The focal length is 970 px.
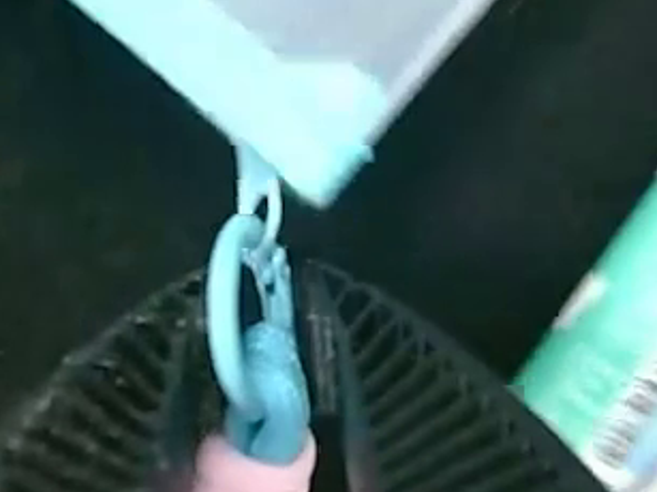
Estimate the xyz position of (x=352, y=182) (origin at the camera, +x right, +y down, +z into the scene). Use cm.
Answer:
(0.4, -1.0, 15.9)

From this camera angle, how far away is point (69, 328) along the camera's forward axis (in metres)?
0.155

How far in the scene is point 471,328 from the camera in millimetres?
164

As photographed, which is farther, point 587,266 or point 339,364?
point 587,266

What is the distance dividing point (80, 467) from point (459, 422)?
39 mm

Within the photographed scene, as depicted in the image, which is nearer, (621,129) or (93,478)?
(93,478)

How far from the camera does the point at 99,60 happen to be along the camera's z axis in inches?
5.93

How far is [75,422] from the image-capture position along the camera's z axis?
0.102m

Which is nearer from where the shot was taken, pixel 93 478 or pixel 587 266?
pixel 93 478

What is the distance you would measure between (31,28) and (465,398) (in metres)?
0.089

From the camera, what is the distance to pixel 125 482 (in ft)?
0.312

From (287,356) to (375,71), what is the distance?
5.2cm

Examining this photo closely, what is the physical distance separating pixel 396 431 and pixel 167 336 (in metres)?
0.031

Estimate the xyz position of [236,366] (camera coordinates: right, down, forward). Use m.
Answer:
(-0.011, 0.015, 0.122)

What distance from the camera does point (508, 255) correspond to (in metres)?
0.163

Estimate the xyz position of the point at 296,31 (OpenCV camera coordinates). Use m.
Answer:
(-0.005, -0.035, 0.154)

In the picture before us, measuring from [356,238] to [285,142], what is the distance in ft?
0.104

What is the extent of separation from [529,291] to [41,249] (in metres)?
0.080

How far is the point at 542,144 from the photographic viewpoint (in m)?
0.160

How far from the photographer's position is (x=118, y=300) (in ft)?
0.511

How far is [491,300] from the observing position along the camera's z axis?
16.3 cm
